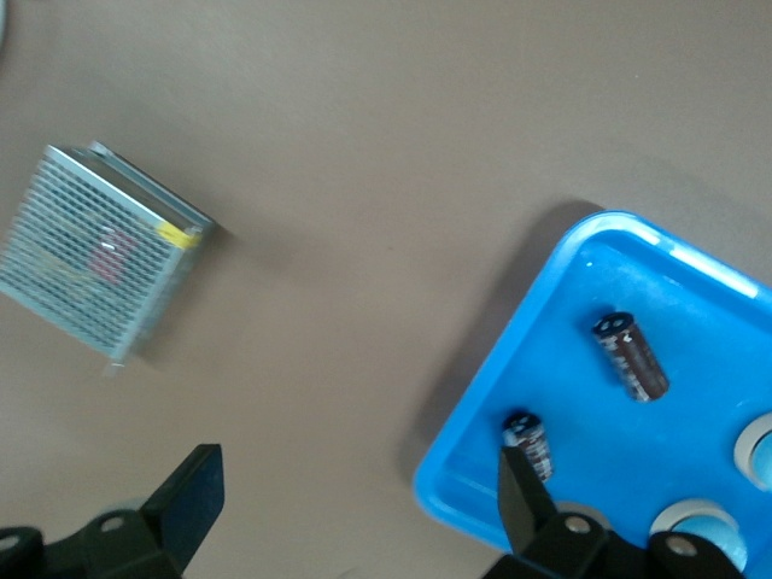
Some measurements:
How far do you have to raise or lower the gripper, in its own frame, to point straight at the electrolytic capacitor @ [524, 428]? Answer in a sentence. The up/down offset of the electrolytic capacitor @ [524, 428] from the tool axis, in the gripper's frame, is 5 centimetres down.
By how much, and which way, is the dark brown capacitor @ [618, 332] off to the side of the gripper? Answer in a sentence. The side offset from the fingertips to the dark brown capacitor @ [618, 332] works out to 16 centimetres to the right.
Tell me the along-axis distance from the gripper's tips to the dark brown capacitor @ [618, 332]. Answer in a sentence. In the pointing direction, the distance still to close between the jaws and the dark brown capacitor @ [618, 332] is 15 centimetres.
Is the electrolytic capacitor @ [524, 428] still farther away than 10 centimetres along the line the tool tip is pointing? Yes
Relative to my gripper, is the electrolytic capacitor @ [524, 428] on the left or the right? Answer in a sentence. The lateral correction needed for the electrolytic capacitor @ [524, 428] is to the right.
